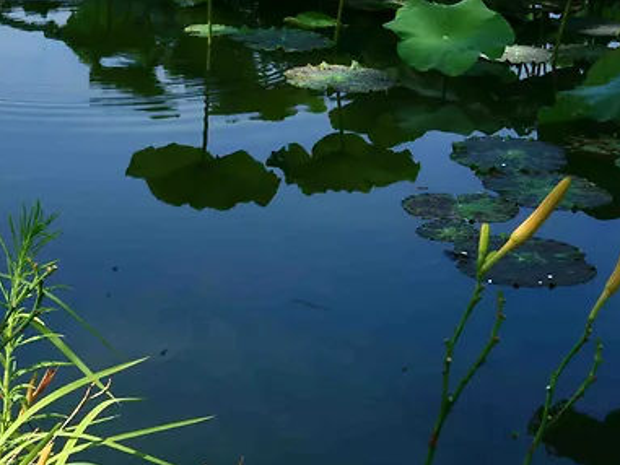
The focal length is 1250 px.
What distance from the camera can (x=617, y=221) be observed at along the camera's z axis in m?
3.73

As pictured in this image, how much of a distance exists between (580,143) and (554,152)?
252 mm

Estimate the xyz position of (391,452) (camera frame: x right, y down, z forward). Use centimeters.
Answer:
(16, 43, 241)

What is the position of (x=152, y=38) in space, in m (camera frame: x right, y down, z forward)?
(-0.69, -0.85, 5.51)

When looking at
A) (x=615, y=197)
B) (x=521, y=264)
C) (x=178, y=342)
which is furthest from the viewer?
(x=615, y=197)

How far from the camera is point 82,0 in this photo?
617 centimetres

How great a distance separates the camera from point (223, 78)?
4.91m

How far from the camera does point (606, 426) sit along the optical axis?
2594 mm

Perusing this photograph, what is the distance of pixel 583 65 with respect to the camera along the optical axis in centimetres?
543

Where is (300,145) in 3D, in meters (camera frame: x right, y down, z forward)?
(-0.03, -0.29, 4.21)

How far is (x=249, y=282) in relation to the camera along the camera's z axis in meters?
3.12

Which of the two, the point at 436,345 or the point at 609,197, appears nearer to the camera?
the point at 436,345

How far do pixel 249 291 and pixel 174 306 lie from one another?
0.71 feet

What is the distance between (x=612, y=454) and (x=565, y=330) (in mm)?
516

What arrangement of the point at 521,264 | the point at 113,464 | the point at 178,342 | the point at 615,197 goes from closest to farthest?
the point at 113,464 < the point at 178,342 < the point at 521,264 < the point at 615,197

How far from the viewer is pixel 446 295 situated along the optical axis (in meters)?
3.13

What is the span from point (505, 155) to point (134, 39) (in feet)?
6.78

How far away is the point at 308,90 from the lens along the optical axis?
190 inches

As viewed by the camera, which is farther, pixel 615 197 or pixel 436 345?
pixel 615 197

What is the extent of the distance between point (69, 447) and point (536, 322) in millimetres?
1807

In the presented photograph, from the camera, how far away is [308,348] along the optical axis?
9.16 ft

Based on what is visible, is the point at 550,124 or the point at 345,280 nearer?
the point at 345,280

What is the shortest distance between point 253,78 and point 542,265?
6.55 ft
